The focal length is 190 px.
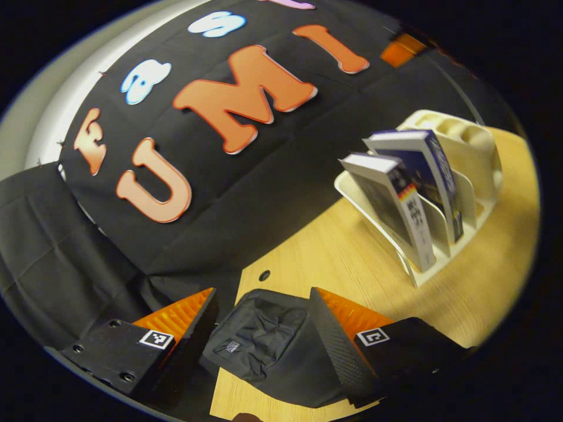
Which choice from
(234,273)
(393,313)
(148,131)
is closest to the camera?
(393,313)

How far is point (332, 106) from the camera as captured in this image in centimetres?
55.0

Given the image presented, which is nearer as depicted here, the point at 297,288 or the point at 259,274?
the point at 297,288

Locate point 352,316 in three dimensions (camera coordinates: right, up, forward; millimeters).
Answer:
(47, -74, 95)

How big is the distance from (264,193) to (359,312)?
60.3cm

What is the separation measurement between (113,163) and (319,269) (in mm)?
918

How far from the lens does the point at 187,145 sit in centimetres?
54.7

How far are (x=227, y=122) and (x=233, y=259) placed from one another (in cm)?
65.2

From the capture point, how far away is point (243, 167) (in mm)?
612

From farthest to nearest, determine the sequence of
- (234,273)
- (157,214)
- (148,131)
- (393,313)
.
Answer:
(234,273) → (157,214) → (148,131) → (393,313)

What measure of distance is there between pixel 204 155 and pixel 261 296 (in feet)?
1.786

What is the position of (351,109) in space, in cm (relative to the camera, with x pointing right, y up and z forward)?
(26.4, 41.0, 55.2)

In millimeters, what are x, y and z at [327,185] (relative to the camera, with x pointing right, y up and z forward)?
(177, 110, 696)

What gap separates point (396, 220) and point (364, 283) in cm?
19.7

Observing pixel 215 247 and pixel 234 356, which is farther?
pixel 215 247

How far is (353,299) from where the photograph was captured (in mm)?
362

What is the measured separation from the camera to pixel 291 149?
60.2 centimetres

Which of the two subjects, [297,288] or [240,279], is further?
[240,279]

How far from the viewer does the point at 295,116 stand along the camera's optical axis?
0.544 m

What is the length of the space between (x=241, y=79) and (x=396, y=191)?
1.879 feet

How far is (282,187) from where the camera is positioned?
67.0 centimetres

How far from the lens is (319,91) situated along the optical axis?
1.670 feet

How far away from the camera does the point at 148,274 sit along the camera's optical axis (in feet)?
2.656
